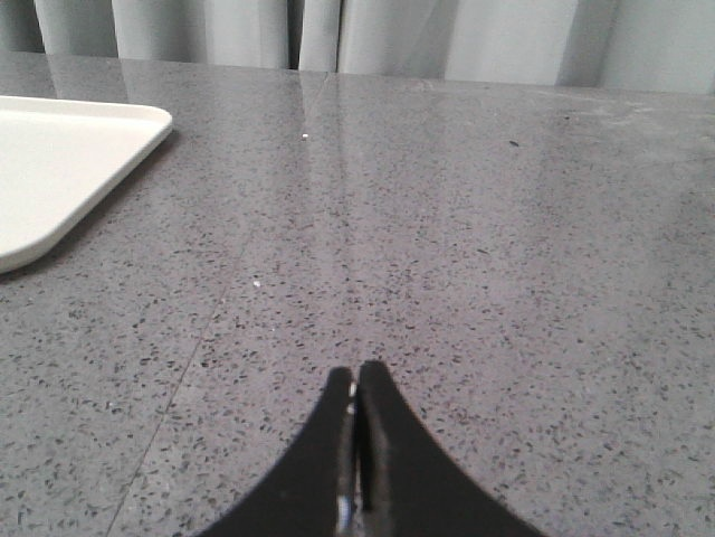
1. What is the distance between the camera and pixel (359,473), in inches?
~3.7 in
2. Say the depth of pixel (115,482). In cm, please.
~16.5 cm
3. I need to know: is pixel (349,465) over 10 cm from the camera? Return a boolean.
false
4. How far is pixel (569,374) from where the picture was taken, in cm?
~21.2 cm
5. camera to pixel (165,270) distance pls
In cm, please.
~26.0 cm
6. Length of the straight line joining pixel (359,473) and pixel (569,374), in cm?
~14.4 cm
